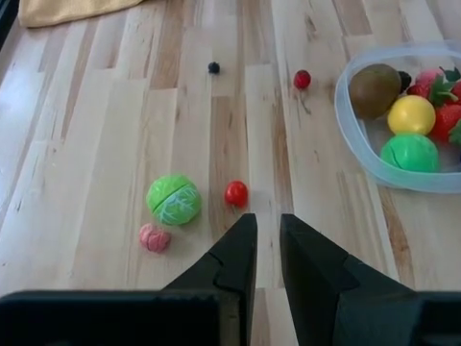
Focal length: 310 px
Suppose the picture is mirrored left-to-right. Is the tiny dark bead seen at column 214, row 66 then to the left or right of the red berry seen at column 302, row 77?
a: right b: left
a: right
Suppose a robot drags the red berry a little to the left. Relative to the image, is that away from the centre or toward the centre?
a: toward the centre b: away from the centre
a: toward the centre
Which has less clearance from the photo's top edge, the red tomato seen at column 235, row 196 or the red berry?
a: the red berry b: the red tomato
a: the red berry
